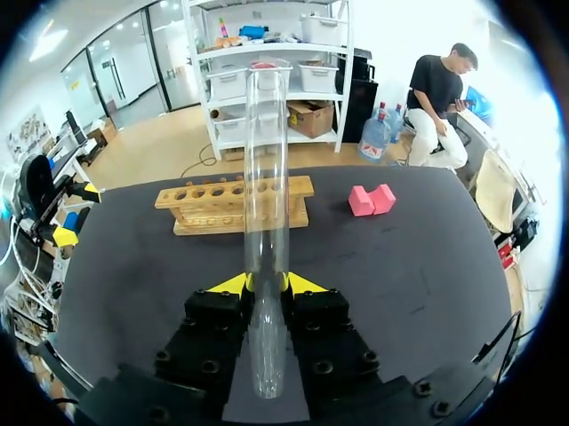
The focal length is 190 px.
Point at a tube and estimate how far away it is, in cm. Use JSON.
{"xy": [265, 145], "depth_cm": 10.3}
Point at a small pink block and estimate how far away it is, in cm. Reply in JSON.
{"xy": [360, 201], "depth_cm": 29.9}
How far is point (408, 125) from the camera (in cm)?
106.9
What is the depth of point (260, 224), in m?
0.10
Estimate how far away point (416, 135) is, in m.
0.94
